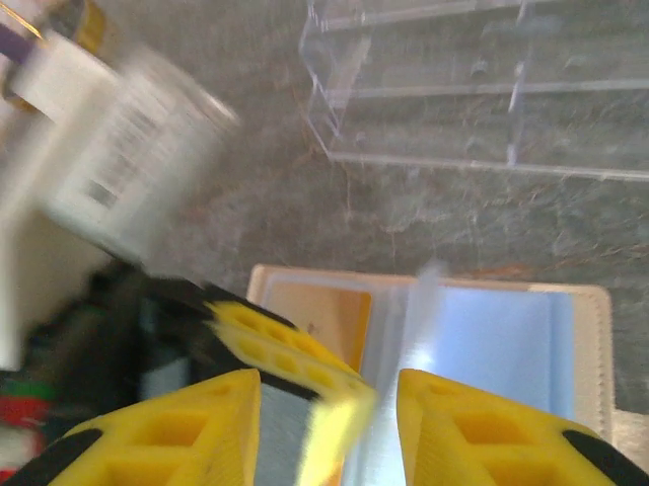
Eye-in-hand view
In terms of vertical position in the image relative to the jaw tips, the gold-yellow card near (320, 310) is further up.
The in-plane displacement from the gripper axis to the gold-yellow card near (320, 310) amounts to 0.4cm left and 4.2cm down.
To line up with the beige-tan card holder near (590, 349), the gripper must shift right.
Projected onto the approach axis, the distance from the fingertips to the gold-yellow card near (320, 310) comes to 8.8cm.
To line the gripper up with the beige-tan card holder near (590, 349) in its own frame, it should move 9.2cm right and 2.3cm down.
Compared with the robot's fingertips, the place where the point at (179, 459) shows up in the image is lower.
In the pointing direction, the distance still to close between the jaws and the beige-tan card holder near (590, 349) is 3.9cm.
